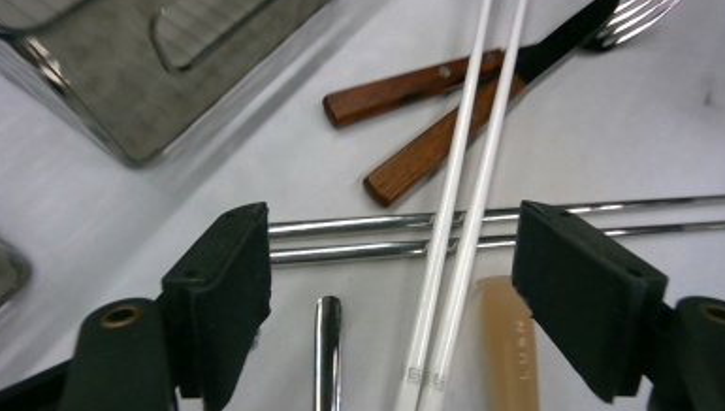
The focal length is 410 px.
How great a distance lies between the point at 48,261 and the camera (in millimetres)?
157

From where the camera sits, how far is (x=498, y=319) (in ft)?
0.488

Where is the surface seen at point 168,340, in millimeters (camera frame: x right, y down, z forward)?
(-30, 21, 64)

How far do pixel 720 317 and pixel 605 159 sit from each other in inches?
6.01

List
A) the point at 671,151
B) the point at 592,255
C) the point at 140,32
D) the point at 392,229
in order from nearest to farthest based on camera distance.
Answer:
the point at 592,255, the point at 140,32, the point at 392,229, the point at 671,151

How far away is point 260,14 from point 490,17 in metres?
0.130

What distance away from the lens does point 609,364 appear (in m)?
0.071

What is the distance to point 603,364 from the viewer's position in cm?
7.2

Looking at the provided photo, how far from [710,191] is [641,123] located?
45 mm

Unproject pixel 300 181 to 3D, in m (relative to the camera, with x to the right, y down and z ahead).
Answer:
(-0.027, -0.010, 0.179)

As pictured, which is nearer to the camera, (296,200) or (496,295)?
(496,295)

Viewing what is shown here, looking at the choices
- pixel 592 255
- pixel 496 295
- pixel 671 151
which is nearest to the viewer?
pixel 592 255

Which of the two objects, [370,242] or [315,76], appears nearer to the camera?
[370,242]

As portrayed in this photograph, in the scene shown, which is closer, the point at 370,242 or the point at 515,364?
the point at 515,364

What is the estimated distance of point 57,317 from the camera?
14.9 cm

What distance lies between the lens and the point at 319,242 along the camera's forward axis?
0.168 meters

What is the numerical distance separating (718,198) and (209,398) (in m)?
0.231

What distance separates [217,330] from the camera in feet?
0.220

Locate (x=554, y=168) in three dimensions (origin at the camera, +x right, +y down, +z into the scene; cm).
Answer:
(9.1, -1.7, 19.2)

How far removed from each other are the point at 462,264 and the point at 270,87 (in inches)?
4.82

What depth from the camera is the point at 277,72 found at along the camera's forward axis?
0.202 meters

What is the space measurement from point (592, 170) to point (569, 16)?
104 millimetres

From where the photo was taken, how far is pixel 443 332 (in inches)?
6.20
